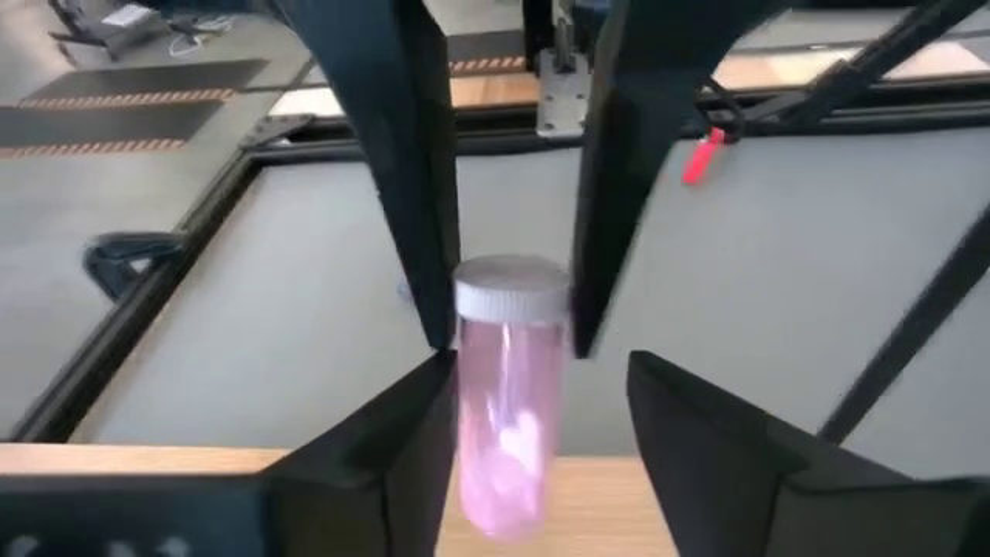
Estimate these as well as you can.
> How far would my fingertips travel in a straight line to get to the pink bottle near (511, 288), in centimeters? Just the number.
2.4
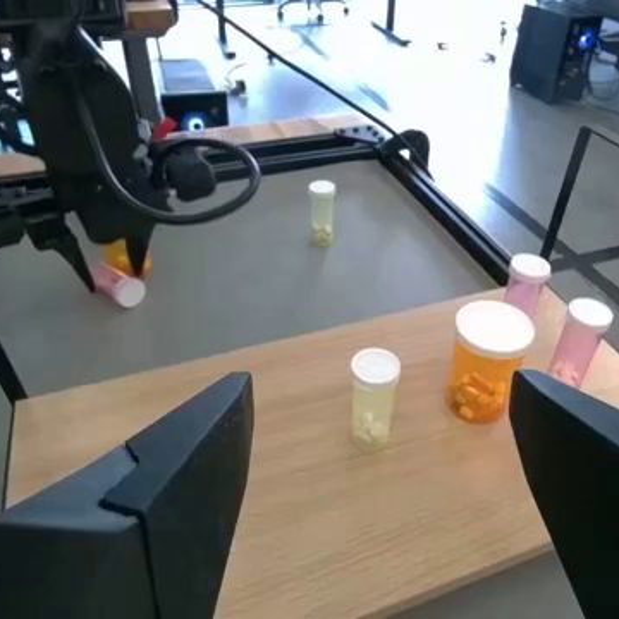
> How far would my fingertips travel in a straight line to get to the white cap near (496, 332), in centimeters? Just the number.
22.1
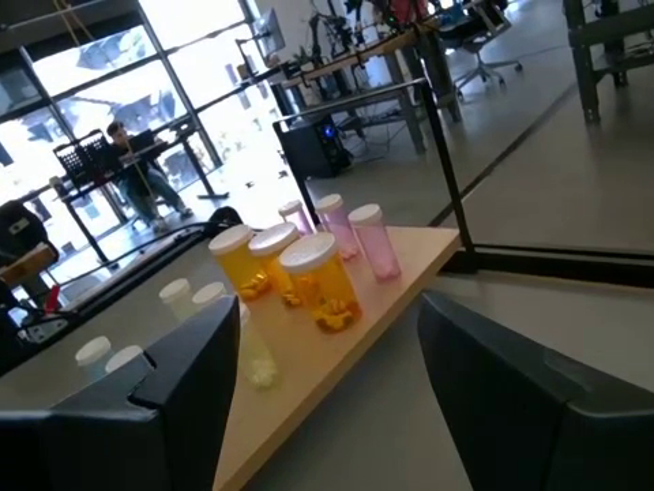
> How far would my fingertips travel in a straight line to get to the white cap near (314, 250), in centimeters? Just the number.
21.3
